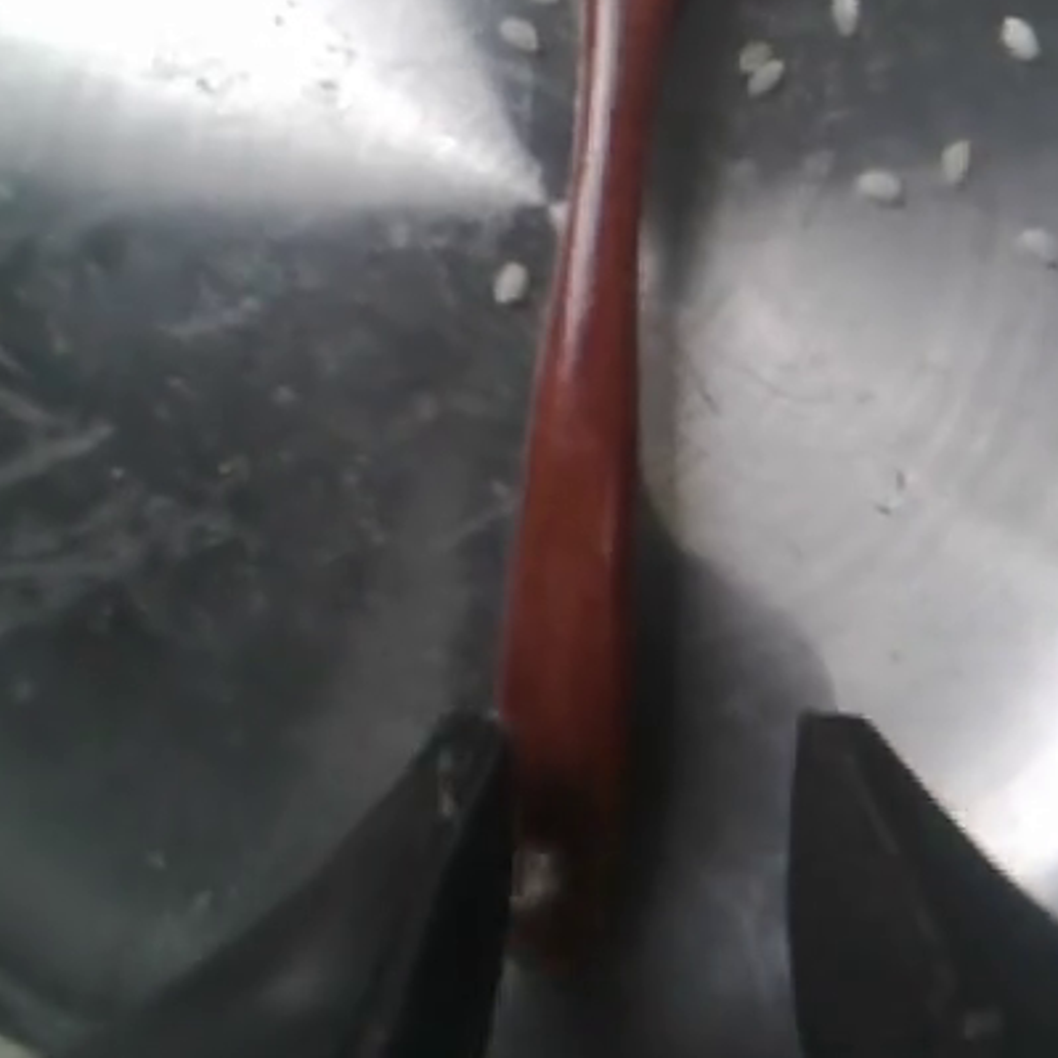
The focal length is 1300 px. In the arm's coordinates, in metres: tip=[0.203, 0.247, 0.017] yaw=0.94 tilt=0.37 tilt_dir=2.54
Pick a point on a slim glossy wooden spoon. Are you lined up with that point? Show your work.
Slim glossy wooden spoon: at (566, 688)
Spot straight below the gripper: (657, 752)
Gap right in the picture ≈ -0.010 m
Gap up in the picture ≈ 0.009 m
Picture right, in the arm's axes = (cos(yaw), sin(yaw)) = (cos(0.94), sin(0.94)) = (0.590, 0.808)
Picture up, in the arm's axes = (-sin(yaw), cos(yaw)) = (-0.808, 0.590)
Move = gap right × picture right + gap up × picture up = -0.010 × (0.590, 0.808) + 0.009 × (-0.808, 0.590) = (-0.013, -0.003) m
New position = tip + move = (0.203, 0.247) + (-0.013, -0.003) = (0.190, 0.244) m
Distance to move = √((-0.013)² + (-0.003)²) = 0.013 m
Lined up (within 0.02 m)? 0.013 < 0.02, so yes
